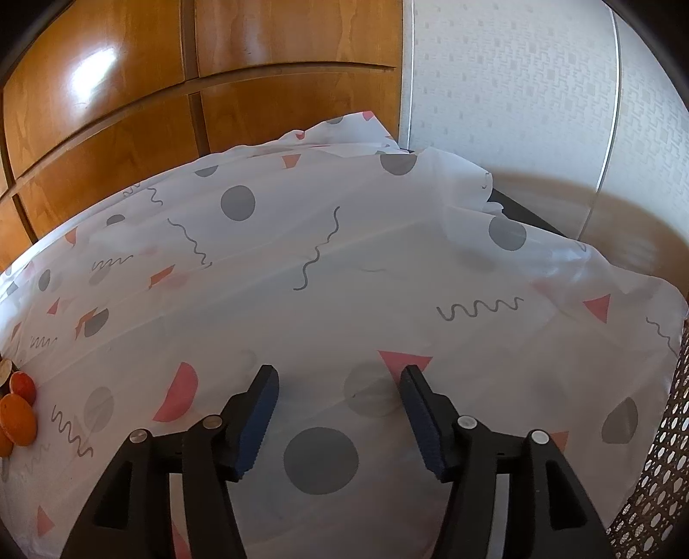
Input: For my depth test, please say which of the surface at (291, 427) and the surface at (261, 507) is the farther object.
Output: Checking the surface at (291, 427) against the surface at (261, 507), the farther from the camera turns out to be the surface at (291, 427).
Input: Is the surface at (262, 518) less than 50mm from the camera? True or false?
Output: False.
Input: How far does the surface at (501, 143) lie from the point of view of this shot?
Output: Measured from the camera, the surface at (501, 143) is 301mm away.
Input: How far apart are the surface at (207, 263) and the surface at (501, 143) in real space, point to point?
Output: Taking depth into account, the surface at (207, 263) and the surface at (501, 143) are 429mm apart.
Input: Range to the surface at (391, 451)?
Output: The surface at (391, 451) sits 97mm from the camera.
